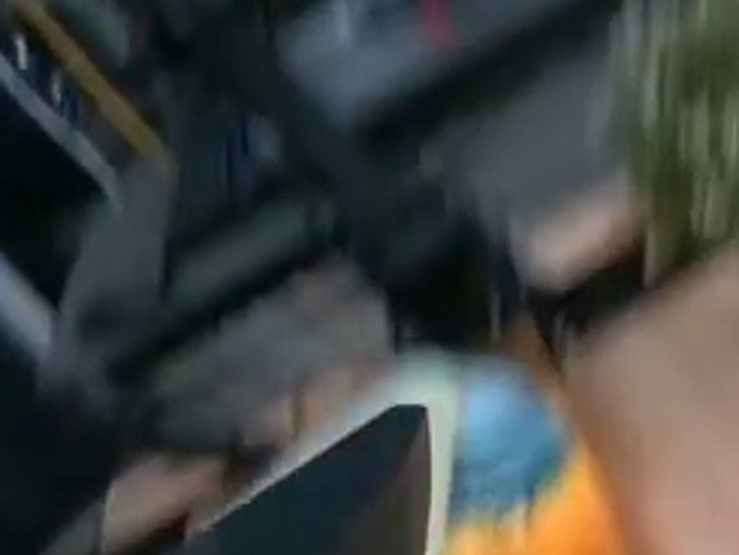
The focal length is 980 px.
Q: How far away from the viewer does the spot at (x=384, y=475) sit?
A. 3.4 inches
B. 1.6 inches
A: A
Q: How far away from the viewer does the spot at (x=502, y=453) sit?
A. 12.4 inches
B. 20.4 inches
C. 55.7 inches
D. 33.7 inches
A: B
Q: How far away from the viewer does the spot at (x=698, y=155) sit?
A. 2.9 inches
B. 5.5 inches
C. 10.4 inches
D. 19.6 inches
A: D
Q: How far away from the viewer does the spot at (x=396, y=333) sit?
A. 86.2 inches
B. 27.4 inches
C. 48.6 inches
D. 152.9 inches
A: B
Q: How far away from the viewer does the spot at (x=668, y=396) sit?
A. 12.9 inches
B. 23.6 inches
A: B
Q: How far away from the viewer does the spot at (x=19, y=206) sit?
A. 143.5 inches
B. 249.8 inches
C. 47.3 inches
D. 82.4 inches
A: A
